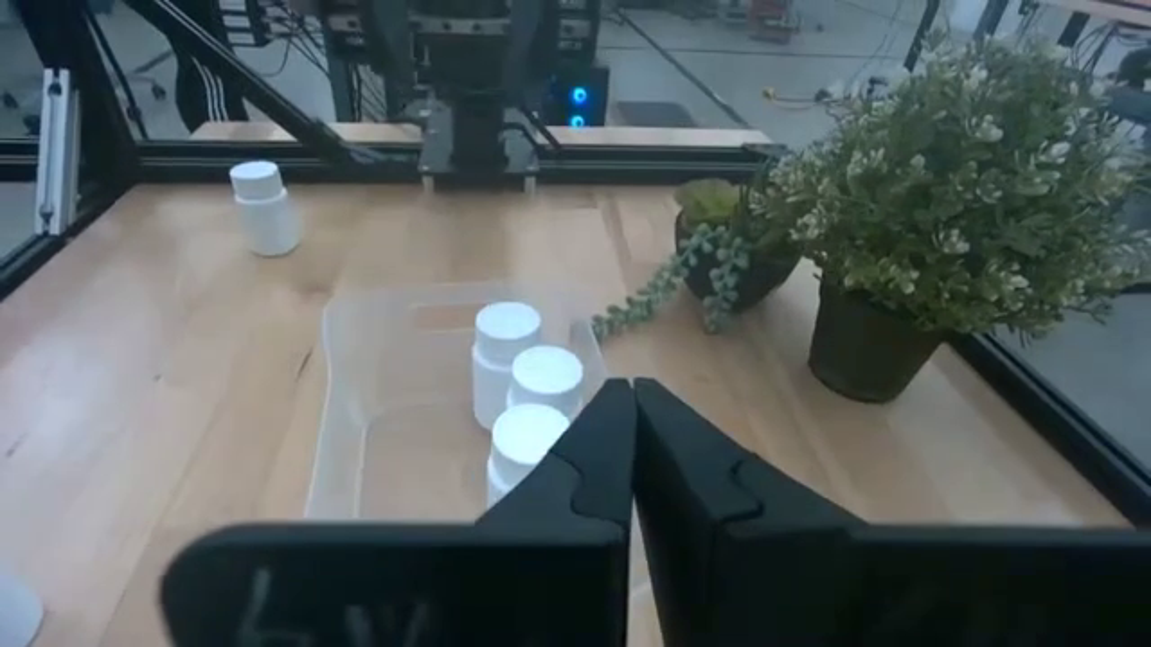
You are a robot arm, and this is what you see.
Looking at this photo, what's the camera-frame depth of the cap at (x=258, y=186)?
45.6 cm
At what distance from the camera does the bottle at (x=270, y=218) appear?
47.1 cm
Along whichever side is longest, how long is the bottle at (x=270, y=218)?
7.7 cm
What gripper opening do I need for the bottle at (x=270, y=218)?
4.0 cm
